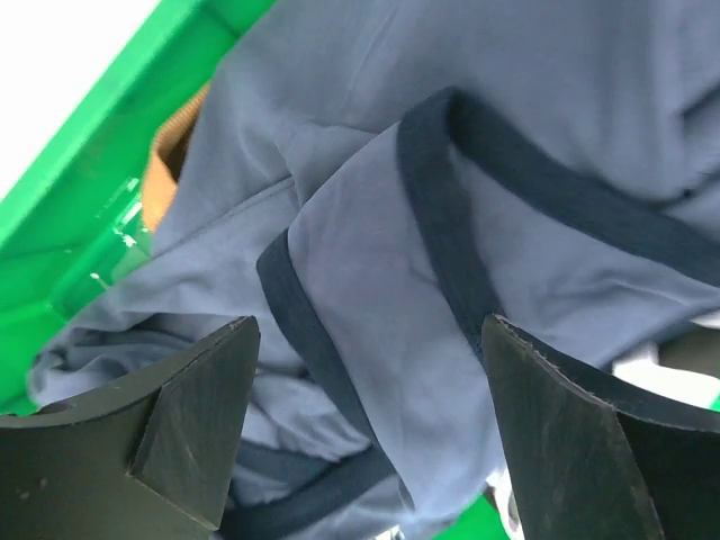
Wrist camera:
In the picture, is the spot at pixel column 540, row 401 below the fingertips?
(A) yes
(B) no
A
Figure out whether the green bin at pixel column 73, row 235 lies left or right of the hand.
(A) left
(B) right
A
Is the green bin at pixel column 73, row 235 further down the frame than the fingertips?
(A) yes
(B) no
B
